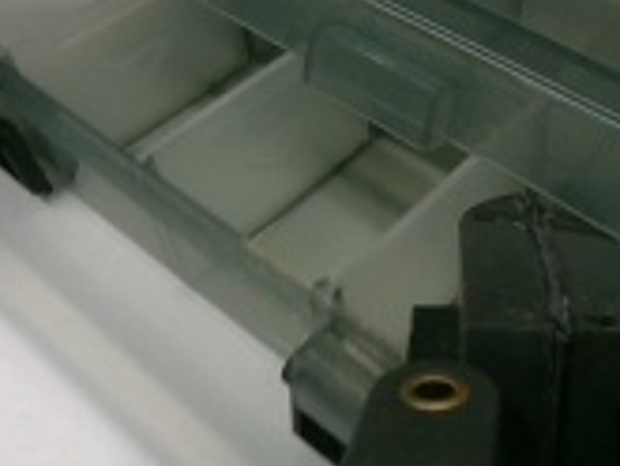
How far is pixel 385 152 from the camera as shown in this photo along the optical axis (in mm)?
210

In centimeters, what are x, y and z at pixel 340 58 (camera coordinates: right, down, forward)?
(0.4, -2.2, 10.1)

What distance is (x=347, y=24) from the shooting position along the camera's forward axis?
0.317 feet

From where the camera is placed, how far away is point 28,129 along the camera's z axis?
0.190 metres

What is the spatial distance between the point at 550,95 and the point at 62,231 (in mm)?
152

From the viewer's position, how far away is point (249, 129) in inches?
6.91

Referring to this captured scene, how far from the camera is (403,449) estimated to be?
0.064 metres

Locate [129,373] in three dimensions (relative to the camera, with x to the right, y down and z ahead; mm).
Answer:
(-36, 29, 178)

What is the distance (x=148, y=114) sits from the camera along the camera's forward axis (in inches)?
8.74

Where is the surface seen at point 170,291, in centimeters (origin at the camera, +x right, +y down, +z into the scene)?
(-3.0, 1.3, 19.1)

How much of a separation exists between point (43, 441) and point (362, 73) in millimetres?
110

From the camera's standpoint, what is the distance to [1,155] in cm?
20.4

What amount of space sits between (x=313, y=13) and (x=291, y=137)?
0.284 feet

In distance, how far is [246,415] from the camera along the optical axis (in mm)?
169

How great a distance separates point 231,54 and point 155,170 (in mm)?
81

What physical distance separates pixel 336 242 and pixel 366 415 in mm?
126

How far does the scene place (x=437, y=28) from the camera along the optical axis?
3.38 inches

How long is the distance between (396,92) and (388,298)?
4.1 cm
